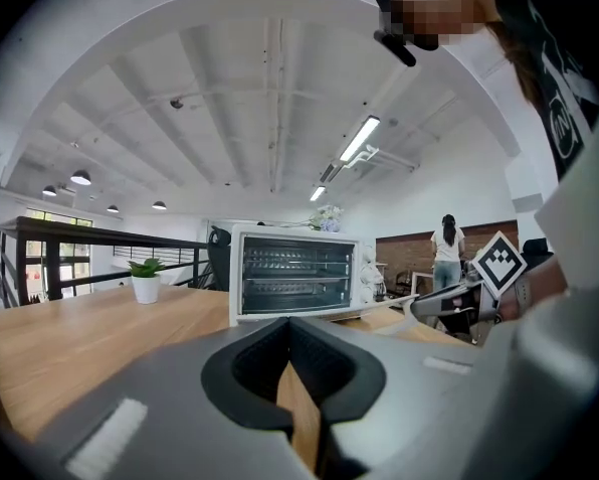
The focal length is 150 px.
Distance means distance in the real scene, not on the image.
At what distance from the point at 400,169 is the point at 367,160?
35.01 inches

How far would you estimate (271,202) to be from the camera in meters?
6.047

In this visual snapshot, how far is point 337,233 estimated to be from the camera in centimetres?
42.0

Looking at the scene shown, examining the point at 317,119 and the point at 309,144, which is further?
the point at 309,144

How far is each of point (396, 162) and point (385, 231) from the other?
178.0cm

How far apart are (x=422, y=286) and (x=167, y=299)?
3701mm

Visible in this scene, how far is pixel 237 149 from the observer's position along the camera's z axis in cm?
361.6

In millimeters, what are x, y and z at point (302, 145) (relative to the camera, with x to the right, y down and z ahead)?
(87, -2328, 3394)

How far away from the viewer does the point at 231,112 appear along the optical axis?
7.747ft

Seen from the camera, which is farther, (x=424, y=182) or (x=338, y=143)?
(x=338, y=143)

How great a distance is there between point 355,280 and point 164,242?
52.29 inches

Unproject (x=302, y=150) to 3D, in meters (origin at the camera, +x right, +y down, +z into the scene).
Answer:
(0.088, -2.301, 3.580)

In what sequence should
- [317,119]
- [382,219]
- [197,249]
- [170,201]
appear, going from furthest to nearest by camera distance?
[170,201]
[382,219]
[317,119]
[197,249]

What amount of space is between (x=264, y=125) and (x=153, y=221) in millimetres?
6139

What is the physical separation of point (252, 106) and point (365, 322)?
11.602ft

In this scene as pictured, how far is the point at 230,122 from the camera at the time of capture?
2.631 m

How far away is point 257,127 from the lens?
9.370 ft

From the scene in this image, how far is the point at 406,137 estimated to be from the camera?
240.4 cm

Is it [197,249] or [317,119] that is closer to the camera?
[197,249]

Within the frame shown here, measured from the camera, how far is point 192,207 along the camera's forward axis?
5.312m

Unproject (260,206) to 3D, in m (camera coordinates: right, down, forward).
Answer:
(-1.564, -1.361, 5.952)

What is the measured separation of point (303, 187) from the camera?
573.7 centimetres

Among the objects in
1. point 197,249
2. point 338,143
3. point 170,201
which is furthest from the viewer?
point 170,201
